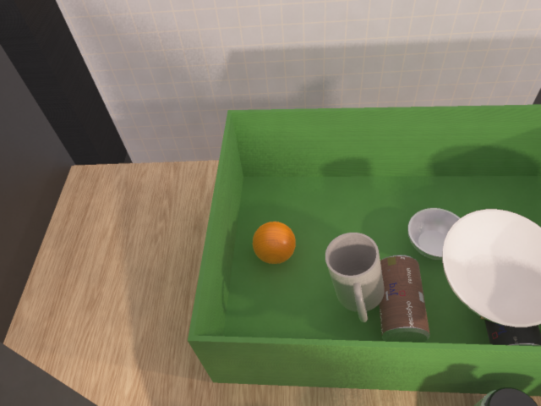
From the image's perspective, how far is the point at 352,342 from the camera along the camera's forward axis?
50.8cm

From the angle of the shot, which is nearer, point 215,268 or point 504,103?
point 215,268

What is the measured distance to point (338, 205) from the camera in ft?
2.729

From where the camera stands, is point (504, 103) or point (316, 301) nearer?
point (316, 301)

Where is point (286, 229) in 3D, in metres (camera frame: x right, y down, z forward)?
(0.025, 0.043, 0.733)

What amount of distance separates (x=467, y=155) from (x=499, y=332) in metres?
0.328

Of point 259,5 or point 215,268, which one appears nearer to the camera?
point 215,268

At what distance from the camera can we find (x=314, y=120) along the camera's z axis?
76.3 centimetres

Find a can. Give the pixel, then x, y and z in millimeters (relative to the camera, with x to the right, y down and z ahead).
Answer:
(402,301), at (188, 140, 640)

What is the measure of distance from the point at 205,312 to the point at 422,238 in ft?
1.314

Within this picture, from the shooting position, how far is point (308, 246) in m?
0.784

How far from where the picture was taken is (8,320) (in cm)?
73.4

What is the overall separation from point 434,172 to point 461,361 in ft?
1.360

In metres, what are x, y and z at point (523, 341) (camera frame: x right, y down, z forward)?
(0.334, 0.182, 0.594)

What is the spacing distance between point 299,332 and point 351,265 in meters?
0.131

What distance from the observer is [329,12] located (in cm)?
95.7

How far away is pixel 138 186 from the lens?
0.903 m

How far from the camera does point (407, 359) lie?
1.734 feet
